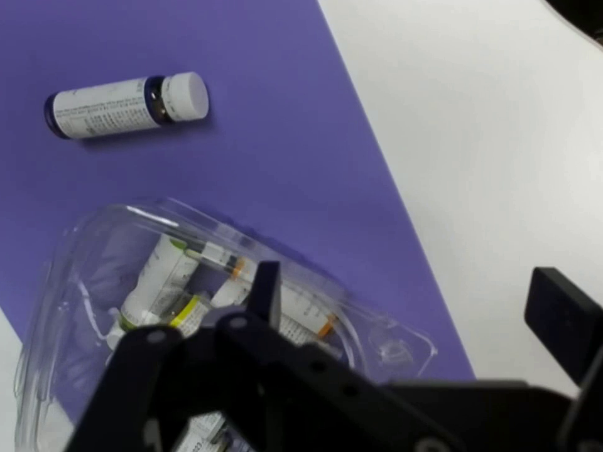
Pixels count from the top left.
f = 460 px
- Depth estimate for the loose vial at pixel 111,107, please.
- About 22.5cm
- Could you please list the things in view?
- Small labelled bottles, a clear plastic container, a purple mat, a white surface and black gripper parts.
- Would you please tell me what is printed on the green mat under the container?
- The mat is actually purple, and it looks plain.
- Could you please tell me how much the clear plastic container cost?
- I'm sorry, but the photo can't show what the container cost.
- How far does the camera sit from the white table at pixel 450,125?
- About 21.5cm
